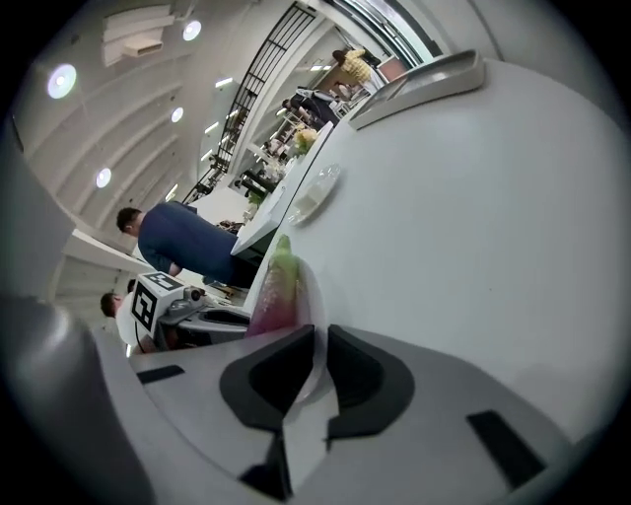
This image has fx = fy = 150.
**Question:** distance camera pixel (453,245)
Answer in cm. A rough figure will do. Number only.
**Answer:** 8

**Question:** Of the two, pixel (365,306) and pixel (386,195), which one is farther back?
**Answer:** pixel (386,195)

**Question:** what depth is pixel (404,150) at
Answer in cm. A rough figure will do. Number only.
**Answer:** 15

**Question:** Give an estimate of the distance between pixel (365,306) and pixel (226,326). Answer in cm. A rough figure will do. Number only.
**Answer:** 17

